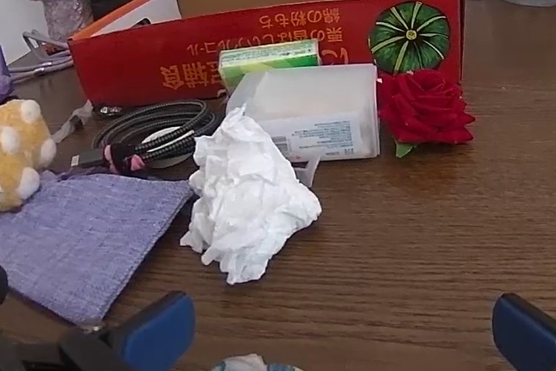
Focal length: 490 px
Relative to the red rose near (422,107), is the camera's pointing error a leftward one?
yes
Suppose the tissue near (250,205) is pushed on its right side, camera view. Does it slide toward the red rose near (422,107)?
no
